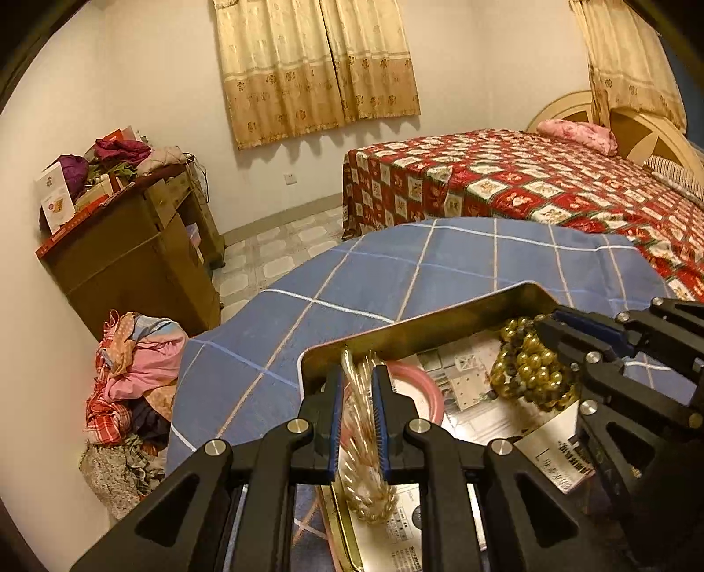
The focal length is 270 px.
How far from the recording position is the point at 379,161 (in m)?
0.90

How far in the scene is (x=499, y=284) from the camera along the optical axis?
26.2cm

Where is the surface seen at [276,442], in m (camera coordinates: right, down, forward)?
(-0.022, 0.039, 0.066)

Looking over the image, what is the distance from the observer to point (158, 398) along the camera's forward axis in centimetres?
71.1

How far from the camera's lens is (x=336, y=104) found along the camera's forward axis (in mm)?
1604

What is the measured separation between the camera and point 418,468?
61 mm

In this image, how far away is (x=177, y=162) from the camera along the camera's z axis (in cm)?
103.3

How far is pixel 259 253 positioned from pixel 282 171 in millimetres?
682

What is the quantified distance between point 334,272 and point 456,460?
10.57 inches

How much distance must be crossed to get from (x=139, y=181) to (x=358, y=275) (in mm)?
885

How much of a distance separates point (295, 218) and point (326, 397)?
2200 mm

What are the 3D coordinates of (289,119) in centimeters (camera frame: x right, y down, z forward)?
(-46.4, -131.1, 156.3)

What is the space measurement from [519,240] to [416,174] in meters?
0.51

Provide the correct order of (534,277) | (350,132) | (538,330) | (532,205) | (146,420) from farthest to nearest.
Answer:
(350,132), (146,420), (532,205), (534,277), (538,330)

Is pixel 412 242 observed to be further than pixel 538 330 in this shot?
Yes

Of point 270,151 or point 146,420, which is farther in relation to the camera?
point 270,151

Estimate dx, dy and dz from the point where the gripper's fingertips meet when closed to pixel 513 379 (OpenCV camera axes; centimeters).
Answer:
(11.5, 2.0, 3.6)

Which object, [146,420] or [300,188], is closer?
[146,420]

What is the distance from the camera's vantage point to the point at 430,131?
6.707ft

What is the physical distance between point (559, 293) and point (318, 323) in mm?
260

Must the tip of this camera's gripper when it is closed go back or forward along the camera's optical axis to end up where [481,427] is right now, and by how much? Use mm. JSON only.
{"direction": "forward", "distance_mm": 26}

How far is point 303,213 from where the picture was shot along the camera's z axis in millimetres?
2115

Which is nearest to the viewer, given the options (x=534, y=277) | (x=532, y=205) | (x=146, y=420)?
(x=534, y=277)

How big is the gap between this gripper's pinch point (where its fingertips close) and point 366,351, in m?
0.06

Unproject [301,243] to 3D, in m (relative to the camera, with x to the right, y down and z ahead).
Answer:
(-0.360, -0.406, 1.774)

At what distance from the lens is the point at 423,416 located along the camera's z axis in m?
0.17

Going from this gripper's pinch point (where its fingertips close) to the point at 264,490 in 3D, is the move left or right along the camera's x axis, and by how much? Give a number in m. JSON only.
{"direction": "left", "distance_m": 0.020}
